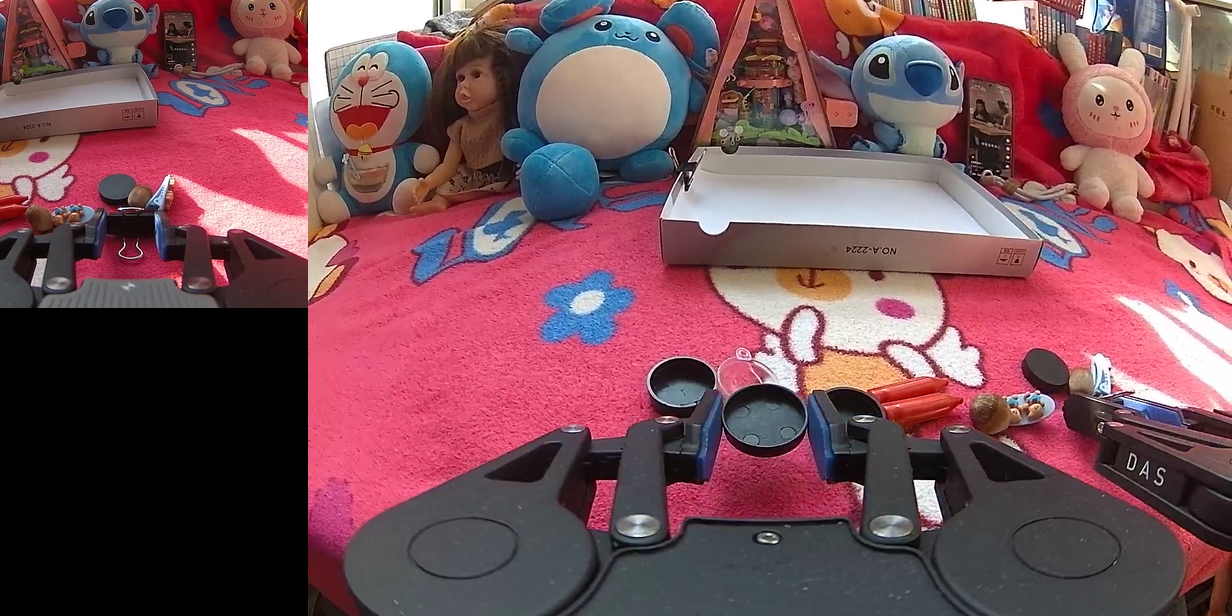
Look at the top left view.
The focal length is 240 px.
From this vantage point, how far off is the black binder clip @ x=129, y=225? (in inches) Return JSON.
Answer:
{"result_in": 5.7}
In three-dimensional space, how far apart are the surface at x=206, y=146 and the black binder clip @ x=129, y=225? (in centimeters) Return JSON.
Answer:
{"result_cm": 15.2}
